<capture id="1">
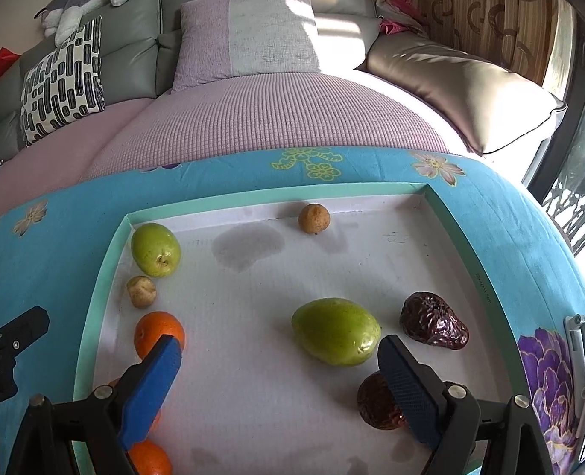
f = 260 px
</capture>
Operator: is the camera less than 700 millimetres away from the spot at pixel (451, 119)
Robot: Yes.
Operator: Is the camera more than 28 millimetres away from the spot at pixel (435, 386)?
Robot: Yes.
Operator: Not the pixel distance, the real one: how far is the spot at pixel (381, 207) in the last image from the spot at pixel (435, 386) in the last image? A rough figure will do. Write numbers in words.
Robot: One hundred ninety-four millimetres.
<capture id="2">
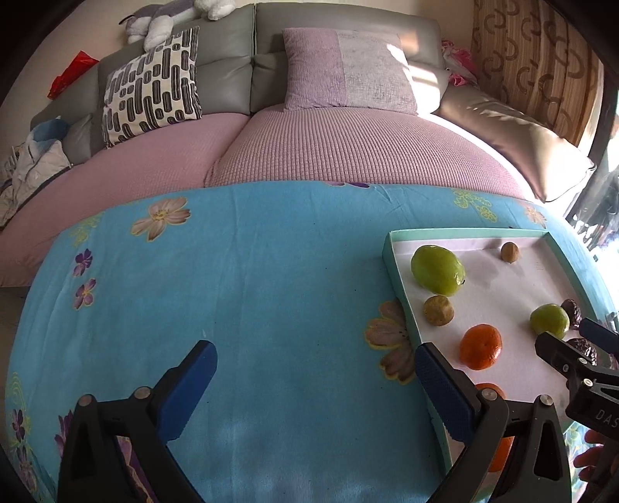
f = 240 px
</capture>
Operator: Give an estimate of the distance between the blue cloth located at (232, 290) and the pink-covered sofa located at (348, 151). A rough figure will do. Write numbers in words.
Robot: Three hundred two millimetres.
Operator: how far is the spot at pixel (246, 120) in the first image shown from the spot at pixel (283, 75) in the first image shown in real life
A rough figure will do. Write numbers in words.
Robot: Two hundred seventy-six millimetres.
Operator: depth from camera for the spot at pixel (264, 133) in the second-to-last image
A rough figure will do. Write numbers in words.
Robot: Three hundred fifty-eight millimetres.
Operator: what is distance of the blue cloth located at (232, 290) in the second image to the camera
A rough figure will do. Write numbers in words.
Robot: One hundred ninety-six millimetres.
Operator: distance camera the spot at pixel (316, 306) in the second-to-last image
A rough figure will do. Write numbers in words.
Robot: One hundred forty-six millimetres.
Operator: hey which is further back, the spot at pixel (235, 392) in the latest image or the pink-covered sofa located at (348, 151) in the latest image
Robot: The pink-covered sofa located at (348, 151) in the latest image.
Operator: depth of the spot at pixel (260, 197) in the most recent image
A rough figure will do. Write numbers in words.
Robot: Two hundred seventy millimetres.
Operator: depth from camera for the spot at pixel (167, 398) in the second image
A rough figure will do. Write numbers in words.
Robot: Sixty-two millimetres.
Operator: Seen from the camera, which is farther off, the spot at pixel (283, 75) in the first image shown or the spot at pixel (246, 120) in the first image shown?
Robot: The spot at pixel (283, 75) in the first image shown.
